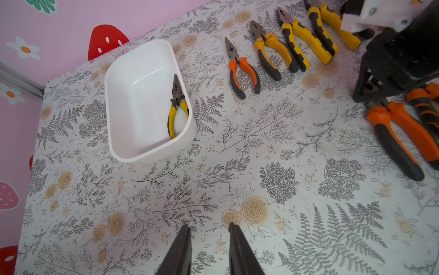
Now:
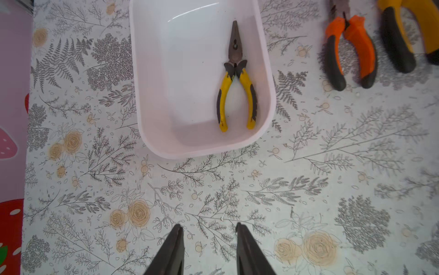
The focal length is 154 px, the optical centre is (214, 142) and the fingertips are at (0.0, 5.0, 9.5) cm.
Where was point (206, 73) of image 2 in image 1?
[160, 109]
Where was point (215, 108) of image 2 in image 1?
[167, 128]
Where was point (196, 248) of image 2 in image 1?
[163, 239]
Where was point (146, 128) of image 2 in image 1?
[118, 152]
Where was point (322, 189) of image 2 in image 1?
[246, 165]
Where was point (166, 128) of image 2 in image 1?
[134, 150]
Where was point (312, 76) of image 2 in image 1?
[227, 95]
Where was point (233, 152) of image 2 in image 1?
[183, 155]
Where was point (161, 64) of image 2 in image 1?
[130, 110]
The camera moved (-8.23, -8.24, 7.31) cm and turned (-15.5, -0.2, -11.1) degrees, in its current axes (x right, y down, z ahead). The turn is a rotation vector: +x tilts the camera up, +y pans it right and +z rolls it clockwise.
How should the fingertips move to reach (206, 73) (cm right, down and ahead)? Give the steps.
Match in image 1: (160, 109)
Lens distortion: small
Corrected for the turn = (160, 109) rotated by (15.5, 0.2, 11.1) degrees = (167, 50)
Shift in x = 167 - 206 = -39 px
Pixels from centre = 167 - 214 = -47 px
Depth = (focal length · move right - pixels from centre · move ahead) / shift = (154 · (-8.23) - (-47) · 7.31) / (-39) = (-1267.42 - (-343.57)) / (-39) = -923.85 / (-39) = 23.7 cm
Right of the camera ≈ -1.3 cm
Down from the camera ≈ -9.9 cm
Offset = (right, down, depth) - fingertips = (-1.3, -9.9, 23.7) - (0.0, 5.0, 9.5) = (-1.3, -14.9, 14.2) cm
Between the fingers? no
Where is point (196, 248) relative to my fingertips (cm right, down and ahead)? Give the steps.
Match in image 1: (163, 239)
Lens distortion: small
Corrected for the turn = (163, 239) rotated by (15.5, 0.2, 11.1) degrees = (157, 179)
Shift in y = 179 - 248 = -69 px
Pixels from centre = 179 - 142 = 37 px
Depth = (focal length · move down - pixels from centre · move ahead) / shift = (154 · (-8.24) - 37 · 7.31) / (-69) = (-1268.96 - 270.47) / (-69) = -1539.43 / (-69) = 22.3 cm
Right of the camera ≈ -2.6 cm
Down from the camera ≈ 14.4 cm
Offset = (right, down, depth) - fingertips = (-2.6, 14.4, 22.3) - (0.0, 5.0, 9.5) = (-2.6, 9.4, 12.8) cm
Between the fingers? no
